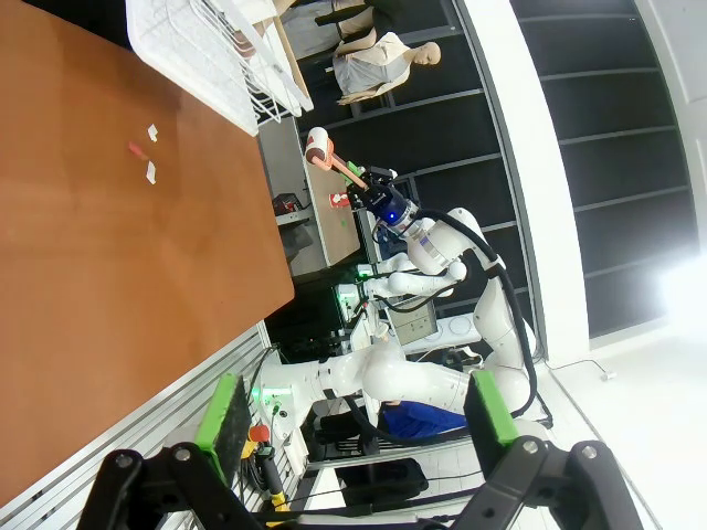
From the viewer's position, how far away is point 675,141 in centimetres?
314.2

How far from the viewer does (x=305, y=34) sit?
2.441m

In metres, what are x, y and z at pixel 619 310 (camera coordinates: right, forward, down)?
(2.857, 3.634, 0.429)

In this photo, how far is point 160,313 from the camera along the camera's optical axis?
579mm

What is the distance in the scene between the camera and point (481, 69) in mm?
3360

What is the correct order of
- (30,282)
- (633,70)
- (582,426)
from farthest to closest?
(633,70), (582,426), (30,282)

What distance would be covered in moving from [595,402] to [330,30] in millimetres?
3654

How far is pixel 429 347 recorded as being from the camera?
347.9 cm

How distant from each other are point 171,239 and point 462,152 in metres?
3.396

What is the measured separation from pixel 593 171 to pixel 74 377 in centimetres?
417.7

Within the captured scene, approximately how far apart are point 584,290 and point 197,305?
13.000 ft

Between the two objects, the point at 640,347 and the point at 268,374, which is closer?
the point at 268,374

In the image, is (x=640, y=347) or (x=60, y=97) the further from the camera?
(x=640, y=347)

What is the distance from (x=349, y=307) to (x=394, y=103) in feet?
7.582

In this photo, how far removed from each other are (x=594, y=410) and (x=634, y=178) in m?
2.339

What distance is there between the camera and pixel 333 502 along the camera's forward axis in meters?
1.148

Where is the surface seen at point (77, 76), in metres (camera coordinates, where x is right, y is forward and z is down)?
(-0.406, 0.441, -0.287)

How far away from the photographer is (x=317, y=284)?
2107 mm

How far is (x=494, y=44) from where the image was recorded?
319.6 cm

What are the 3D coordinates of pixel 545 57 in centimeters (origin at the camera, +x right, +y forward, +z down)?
(186.4, 319.6, -206.9)

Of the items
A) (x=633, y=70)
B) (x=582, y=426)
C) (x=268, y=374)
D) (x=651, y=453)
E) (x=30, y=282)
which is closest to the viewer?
(x=30, y=282)

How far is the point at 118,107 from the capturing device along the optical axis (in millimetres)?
540
